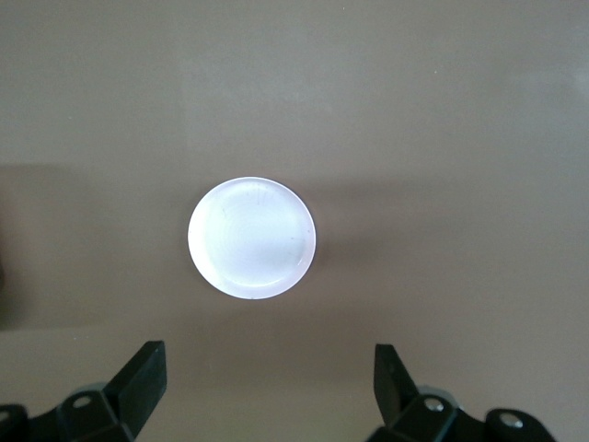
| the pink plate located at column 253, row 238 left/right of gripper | left |
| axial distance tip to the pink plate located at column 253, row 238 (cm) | 37.0 |
